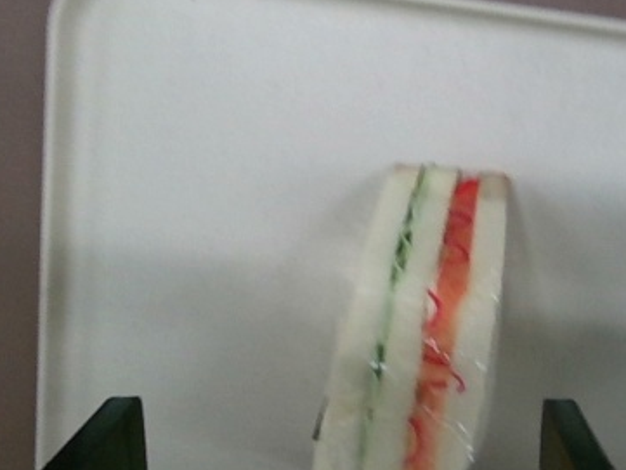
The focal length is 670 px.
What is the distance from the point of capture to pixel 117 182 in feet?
0.993

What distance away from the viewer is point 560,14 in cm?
24.0

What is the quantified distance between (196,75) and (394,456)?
169 millimetres

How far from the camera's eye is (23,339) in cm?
33.7

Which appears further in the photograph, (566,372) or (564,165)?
(566,372)

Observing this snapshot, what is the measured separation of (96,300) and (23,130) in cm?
8.1

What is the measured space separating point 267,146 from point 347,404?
11.5cm

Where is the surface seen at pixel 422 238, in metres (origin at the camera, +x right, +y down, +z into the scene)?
(0.041, 0.001, 0.249)

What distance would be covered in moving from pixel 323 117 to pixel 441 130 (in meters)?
0.048

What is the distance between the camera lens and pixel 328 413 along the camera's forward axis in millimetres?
221

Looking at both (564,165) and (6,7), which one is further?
(6,7)

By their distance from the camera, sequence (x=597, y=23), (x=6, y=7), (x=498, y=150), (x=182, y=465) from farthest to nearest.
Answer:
(x=182, y=465) → (x=6, y=7) → (x=498, y=150) → (x=597, y=23)

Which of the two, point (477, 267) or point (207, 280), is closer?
point (477, 267)

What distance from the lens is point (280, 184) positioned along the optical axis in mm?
285

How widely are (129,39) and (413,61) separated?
0.389 feet

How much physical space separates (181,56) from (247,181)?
58 mm

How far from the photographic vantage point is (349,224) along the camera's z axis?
0.927 ft

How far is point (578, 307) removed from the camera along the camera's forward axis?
26.8cm

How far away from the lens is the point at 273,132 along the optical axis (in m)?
0.280

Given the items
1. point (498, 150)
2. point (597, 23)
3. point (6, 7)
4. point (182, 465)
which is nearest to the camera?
point (597, 23)

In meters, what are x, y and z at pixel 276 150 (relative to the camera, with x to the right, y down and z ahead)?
(-0.014, -0.036, 0.282)

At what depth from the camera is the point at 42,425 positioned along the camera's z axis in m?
0.336

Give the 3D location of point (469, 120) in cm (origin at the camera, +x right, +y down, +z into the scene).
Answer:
(6.2, -4.5, 26.0)
